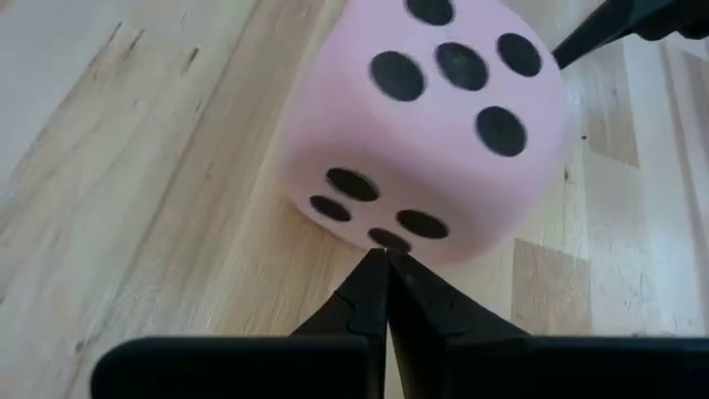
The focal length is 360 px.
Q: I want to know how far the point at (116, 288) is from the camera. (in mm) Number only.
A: 132
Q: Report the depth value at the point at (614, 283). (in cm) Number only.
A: 19.0
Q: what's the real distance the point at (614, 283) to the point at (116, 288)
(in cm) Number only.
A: 23.5
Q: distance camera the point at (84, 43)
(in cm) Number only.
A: 16.5
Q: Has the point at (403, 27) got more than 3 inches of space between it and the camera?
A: Yep
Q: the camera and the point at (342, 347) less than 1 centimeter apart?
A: Nope
